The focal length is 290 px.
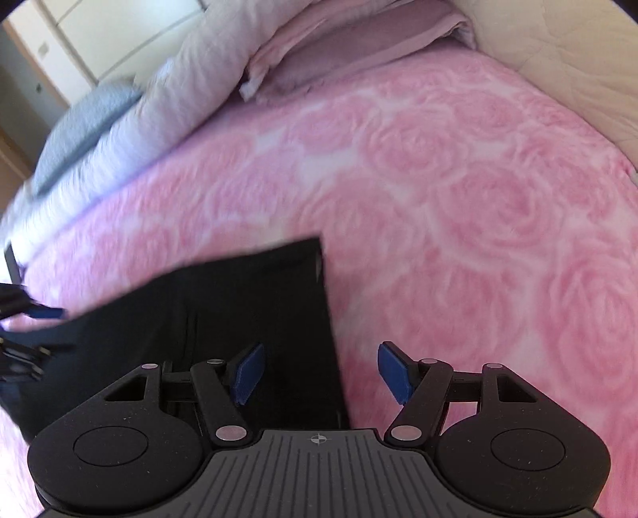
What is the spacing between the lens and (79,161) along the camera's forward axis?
50.9 centimetres

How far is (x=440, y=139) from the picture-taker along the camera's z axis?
1.002 ft

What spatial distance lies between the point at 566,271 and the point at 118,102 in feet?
2.979

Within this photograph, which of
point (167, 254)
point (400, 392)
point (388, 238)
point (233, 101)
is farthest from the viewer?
point (233, 101)

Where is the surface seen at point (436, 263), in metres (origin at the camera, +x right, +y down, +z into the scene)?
(0.107, -0.009, 0.236)

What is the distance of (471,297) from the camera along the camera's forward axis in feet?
0.692

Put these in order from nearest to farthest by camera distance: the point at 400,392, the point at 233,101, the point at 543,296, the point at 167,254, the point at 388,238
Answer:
the point at 400,392 < the point at 543,296 < the point at 388,238 < the point at 167,254 < the point at 233,101

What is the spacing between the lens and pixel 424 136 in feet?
1.037

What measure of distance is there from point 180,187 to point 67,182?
389 mm

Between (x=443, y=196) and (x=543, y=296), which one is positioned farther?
(x=443, y=196)

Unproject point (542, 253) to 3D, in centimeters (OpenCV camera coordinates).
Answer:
(20.3, -1.9, 20.1)

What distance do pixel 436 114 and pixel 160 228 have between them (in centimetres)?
42.7

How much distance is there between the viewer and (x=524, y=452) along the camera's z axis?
4.2cm

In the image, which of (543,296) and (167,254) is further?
(167,254)

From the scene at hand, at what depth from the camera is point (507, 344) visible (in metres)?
0.182

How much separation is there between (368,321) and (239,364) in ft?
0.488

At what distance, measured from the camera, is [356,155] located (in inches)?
13.20

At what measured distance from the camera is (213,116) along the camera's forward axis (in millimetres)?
511

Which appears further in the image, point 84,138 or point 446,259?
point 84,138

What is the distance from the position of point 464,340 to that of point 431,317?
32 mm

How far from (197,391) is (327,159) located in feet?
1.086

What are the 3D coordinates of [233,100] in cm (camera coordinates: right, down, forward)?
(-15.0, -34.1, 49.4)

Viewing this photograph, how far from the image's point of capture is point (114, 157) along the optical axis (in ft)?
1.565
